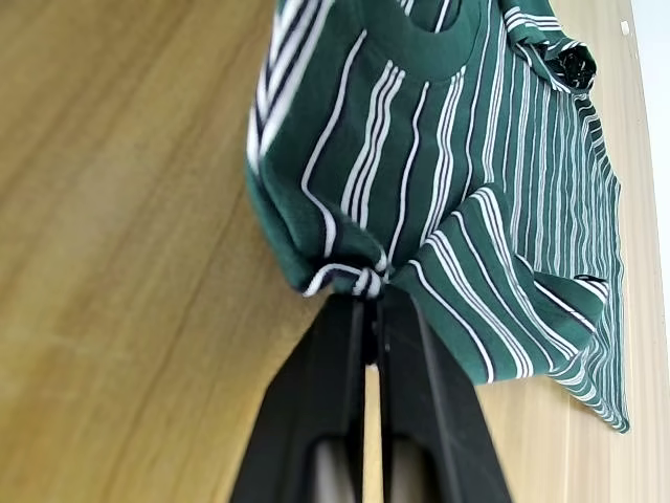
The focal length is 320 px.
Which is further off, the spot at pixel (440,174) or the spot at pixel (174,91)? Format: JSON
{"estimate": "spot at pixel (440,174)"}

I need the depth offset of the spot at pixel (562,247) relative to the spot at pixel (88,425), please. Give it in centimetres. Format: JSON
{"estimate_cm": 19.0}

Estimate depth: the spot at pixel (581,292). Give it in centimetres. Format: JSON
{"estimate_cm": 19.6}

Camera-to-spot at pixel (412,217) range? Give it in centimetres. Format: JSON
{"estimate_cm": 14.3}

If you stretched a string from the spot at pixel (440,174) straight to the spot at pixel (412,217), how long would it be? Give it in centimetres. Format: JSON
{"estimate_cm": 3.1}

